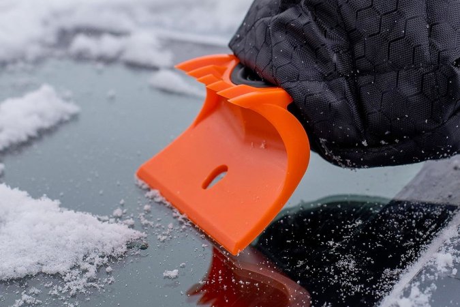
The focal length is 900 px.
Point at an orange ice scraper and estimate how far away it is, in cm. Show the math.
Location: (232, 154)
Endpoints: (219, 243), (244, 68)
Size in pixels = √((244 − 219)² + (243 − 68)²) = 177 px
True size ≈ 12.0 cm
Distance from the camera = focal length × true size / size in pixels = 900 × 12.0 / 177 = 61.0 cm
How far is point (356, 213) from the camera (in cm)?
61.7
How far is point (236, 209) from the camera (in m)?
0.598
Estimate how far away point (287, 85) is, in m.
0.576
